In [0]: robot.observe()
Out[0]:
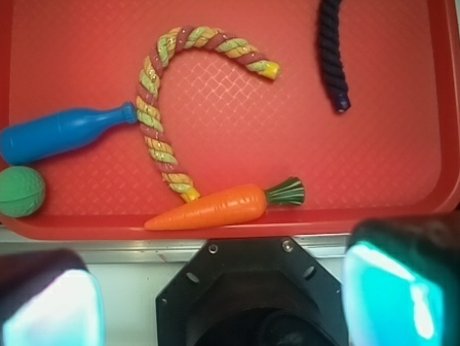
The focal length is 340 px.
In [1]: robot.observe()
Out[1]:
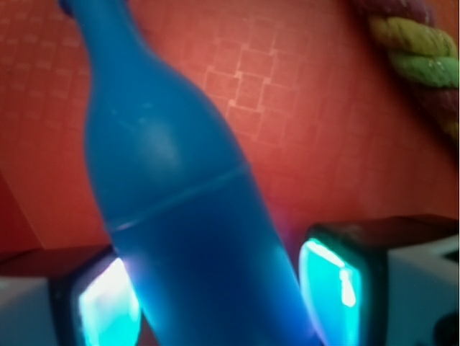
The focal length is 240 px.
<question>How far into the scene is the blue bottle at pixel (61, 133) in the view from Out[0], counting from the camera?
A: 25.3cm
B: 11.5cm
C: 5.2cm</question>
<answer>A</answer>
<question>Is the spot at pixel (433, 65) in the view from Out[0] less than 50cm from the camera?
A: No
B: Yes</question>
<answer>B</answer>
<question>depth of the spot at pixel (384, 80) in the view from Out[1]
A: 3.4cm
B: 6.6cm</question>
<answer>B</answer>
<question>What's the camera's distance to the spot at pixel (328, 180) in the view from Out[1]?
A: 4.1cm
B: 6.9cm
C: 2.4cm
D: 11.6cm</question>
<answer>B</answer>
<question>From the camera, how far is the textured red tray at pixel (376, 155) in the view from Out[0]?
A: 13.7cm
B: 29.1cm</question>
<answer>B</answer>
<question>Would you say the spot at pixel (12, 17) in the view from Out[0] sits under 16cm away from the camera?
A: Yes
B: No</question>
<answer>B</answer>
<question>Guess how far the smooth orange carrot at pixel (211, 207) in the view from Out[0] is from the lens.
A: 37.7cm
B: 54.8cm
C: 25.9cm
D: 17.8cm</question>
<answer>C</answer>
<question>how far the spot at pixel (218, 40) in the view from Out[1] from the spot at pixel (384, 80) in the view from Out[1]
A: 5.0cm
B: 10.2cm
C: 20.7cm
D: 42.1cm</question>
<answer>A</answer>
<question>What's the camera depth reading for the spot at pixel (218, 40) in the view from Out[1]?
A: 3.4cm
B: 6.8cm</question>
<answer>B</answer>
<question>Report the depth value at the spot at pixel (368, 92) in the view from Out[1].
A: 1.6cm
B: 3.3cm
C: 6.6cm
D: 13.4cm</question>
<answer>C</answer>
